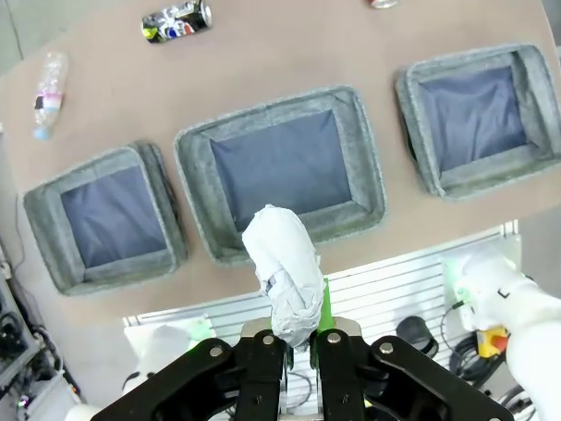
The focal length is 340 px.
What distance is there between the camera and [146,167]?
1.577ft

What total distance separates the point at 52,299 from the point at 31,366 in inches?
25.76

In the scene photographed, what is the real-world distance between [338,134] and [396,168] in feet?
0.38

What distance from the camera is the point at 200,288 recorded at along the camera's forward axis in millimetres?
610

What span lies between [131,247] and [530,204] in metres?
0.80

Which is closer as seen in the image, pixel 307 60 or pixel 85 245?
pixel 307 60

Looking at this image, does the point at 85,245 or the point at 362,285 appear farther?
the point at 362,285

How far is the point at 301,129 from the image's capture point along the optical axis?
53.1 cm

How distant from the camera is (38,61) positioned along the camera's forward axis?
51.3cm

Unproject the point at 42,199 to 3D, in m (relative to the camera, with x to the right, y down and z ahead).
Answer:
(-0.475, -0.023, 0.551)

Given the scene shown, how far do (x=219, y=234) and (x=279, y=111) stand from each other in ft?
0.74

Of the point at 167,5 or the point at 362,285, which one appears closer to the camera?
the point at 167,5

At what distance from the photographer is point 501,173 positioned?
50.4cm

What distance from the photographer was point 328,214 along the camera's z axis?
0.56m

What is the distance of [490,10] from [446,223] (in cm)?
42.6

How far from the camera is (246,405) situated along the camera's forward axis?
8.0cm

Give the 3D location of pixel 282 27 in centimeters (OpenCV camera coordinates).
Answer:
(0.3, -30.2, 49.6)

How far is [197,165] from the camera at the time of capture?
53.7 cm

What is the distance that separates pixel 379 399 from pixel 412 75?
1.625ft

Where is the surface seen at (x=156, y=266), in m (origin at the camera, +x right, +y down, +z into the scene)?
(-0.226, 0.101, 0.579)

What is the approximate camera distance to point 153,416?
0.08 metres
